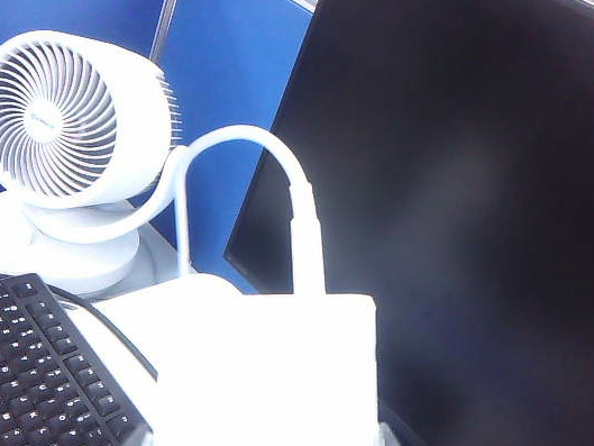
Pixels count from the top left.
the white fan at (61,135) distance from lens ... 58.0 centimeters
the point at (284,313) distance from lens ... 9.8 centimeters
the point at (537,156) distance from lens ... 33.9 centimeters
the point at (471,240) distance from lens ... 38.2 centimeters
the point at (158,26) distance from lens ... 75.8 centimeters
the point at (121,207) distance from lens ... 71.3 centimeters
